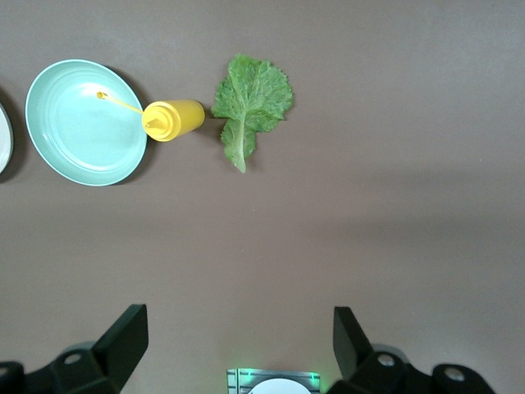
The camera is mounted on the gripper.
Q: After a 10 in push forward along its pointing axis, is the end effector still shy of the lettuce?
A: Yes.
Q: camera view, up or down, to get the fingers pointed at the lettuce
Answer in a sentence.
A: In my own camera frame, to point at the lettuce I have to go up.
